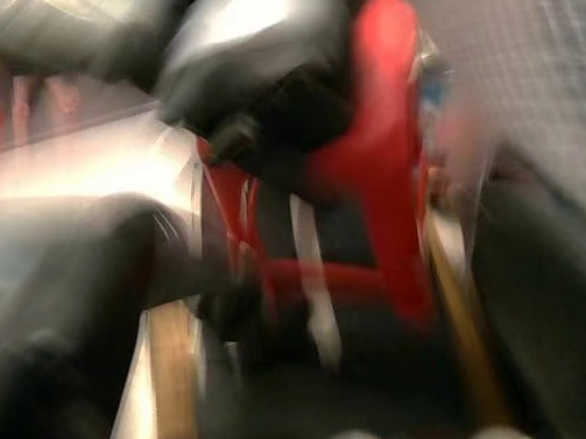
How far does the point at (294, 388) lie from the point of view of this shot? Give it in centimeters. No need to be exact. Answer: 14 cm
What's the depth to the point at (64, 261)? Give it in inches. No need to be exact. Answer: 3 in
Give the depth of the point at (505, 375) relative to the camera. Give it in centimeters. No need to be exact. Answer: 11 cm
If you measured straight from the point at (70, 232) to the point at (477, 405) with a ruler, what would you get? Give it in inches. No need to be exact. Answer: 4 in
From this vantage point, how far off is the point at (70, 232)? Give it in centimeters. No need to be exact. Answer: 7 cm
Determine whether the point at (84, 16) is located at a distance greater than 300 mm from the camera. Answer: No
